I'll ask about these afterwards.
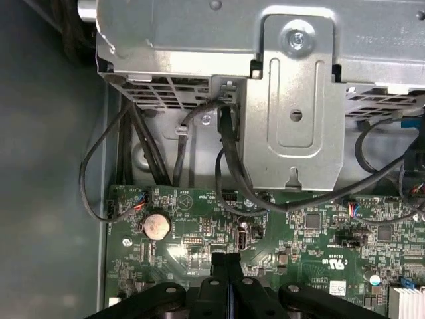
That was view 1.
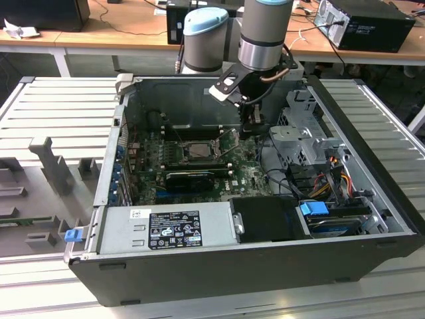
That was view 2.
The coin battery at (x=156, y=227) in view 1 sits 20cm from the camera.
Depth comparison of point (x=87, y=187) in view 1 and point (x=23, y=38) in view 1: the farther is point (x=87, y=187) in view 1.
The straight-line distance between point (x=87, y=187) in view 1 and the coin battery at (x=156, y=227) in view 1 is 6cm.
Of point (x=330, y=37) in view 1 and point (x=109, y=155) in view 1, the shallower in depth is point (x=330, y=37) in view 1.
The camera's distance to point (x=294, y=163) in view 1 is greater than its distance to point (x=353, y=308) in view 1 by 3cm.
